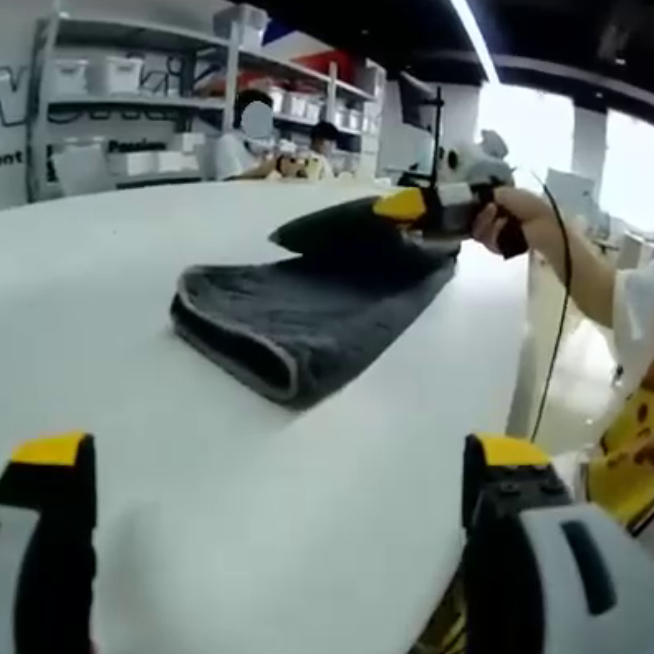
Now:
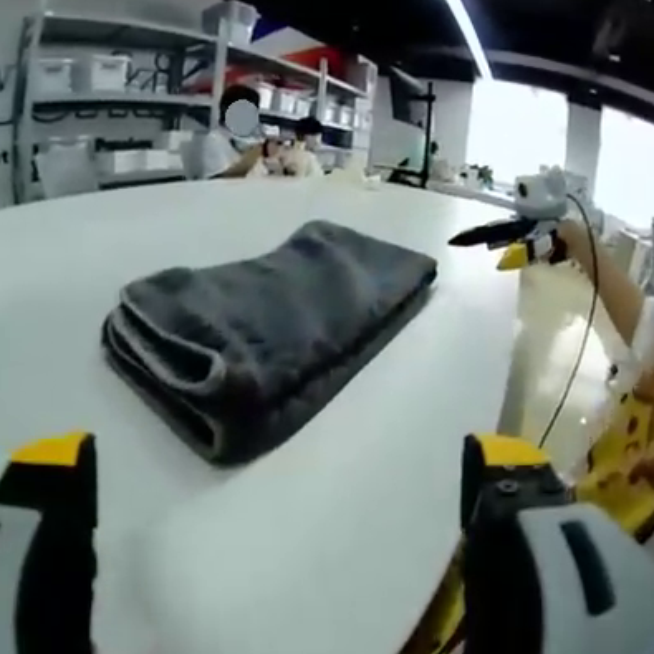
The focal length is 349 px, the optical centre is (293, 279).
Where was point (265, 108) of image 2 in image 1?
[277, 112]
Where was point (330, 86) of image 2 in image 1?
[339, 90]
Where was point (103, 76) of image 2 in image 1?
[118, 78]
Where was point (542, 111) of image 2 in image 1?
[548, 115]
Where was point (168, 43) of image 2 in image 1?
[179, 46]
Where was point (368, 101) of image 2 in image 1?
[377, 105]
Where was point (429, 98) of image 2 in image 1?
[438, 103]
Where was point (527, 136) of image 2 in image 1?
[534, 139]
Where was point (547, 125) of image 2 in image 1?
[553, 128]
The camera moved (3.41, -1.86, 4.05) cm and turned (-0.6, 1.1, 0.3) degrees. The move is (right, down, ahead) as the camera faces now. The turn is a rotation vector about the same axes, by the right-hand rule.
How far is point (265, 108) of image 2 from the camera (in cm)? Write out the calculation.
In image 1: (277, 112)
Lens distortion: too large to triangulate
Estimated depth ≈ 309.6 cm
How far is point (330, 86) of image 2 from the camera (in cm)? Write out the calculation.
In image 1: (339, 90)
Lens distortion: too large to triangulate
Estimated depth ≈ 403.0 cm
